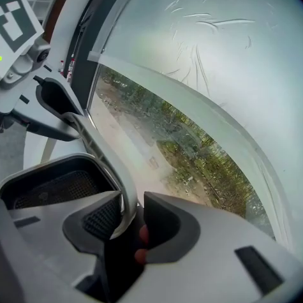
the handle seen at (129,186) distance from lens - 9.9 cm
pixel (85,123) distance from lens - 9.2 cm
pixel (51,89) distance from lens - 7.4 cm
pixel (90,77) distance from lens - 37.2 cm
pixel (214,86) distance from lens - 13.5 cm
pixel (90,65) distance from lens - 32.0 cm
